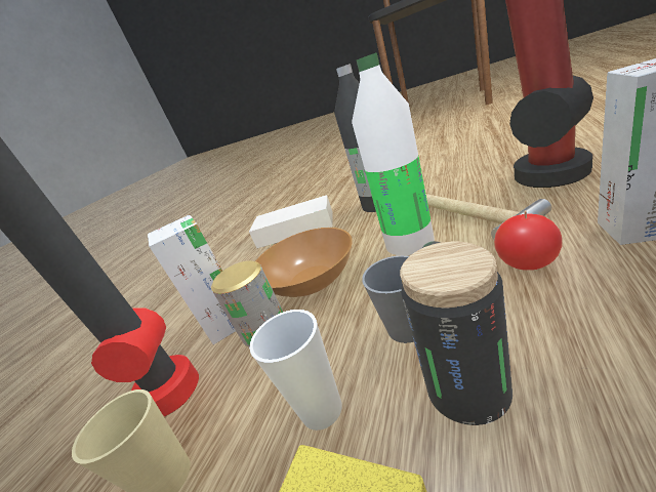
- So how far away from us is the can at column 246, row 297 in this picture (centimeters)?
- 43.6 centimetres
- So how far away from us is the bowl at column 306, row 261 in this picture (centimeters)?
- 64.0 centimetres
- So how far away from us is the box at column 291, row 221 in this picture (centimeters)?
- 76.5 centimetres
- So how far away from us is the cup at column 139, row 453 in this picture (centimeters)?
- 28.9 centimetres
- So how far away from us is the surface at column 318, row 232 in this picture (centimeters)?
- 64.1 centimetres
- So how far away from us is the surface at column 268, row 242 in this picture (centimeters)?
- 79.1 centimetres
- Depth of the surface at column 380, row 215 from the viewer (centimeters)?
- 55.4 centimetres
